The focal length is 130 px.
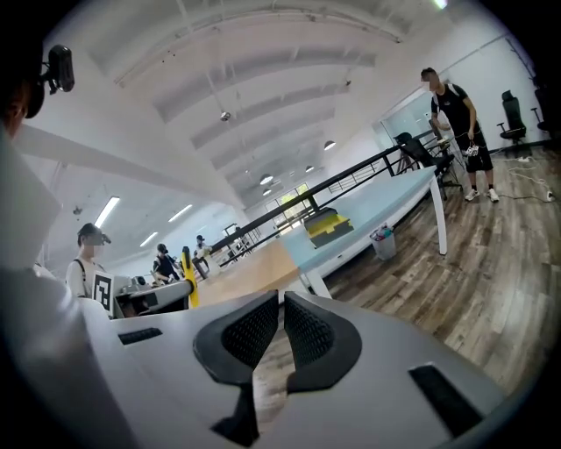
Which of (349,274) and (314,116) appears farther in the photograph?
(314,116)

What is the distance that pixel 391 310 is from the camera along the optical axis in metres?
0.667

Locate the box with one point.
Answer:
[326,227]

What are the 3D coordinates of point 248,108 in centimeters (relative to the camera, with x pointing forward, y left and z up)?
(269.1, 82.5, 294.9)

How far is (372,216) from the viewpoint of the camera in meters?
0.524

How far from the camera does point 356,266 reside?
136.8 centimetres

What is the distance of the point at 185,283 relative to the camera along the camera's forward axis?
0.177 m

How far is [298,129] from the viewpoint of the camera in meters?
4.416

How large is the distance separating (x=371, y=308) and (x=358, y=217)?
2.468 feet

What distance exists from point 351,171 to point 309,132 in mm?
4710

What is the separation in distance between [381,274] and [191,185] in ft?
9.808

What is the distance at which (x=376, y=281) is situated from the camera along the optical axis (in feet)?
3.242

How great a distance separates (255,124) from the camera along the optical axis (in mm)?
3346

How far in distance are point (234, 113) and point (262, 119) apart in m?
0.939

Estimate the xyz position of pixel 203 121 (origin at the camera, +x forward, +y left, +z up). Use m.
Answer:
(2.346, 1.778, 2.368)

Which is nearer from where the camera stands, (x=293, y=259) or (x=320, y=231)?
(x=293, y=259)

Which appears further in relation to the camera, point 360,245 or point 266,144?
point 266,144

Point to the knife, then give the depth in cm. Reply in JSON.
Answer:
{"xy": [189, 275], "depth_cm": 19.0}

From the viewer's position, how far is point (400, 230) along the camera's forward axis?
141.0 cm
